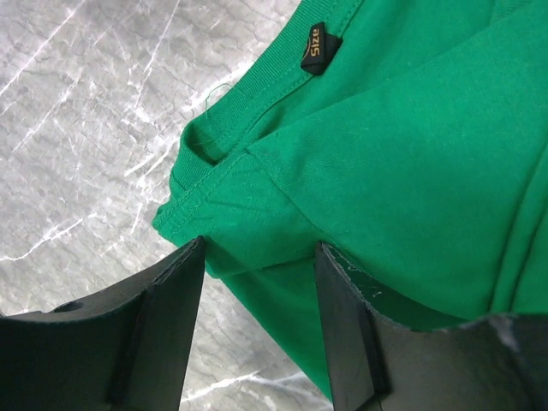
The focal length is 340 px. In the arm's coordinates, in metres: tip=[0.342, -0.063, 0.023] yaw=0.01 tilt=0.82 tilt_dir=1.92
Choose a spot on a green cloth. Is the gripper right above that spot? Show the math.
Green cloth: pixel (402, 157)
Spot straight below the gripper: (262, 246)
Error right in the image ≈ 0.058 m
Error up in the image ≈ 0.039 m
Image right, in the arm's axes = (cos(yaw), sin(yaw)) = (cos(0.01), sin(0.01)) = (1.000, 0.010)
Image up, in the arm's axes = (-sin(yaw), cos(yaw)) = (-0.010, 1.000)
Move = error right * image right + error up * image up = 0.058 * (1.000, 0.010) + 0.039 * (-0.010, 1.000) = (0.058, 0.040) m
Target = tip + move = (0.342, -0.063) + (0.058, 0.040) = (0.400, -0.023) m
Distance to move = sqrt(0.058^2 + 0.040^2) = 0.070 m
Lined up (within 0.02 m)? 0.070 >= 0.02, so no
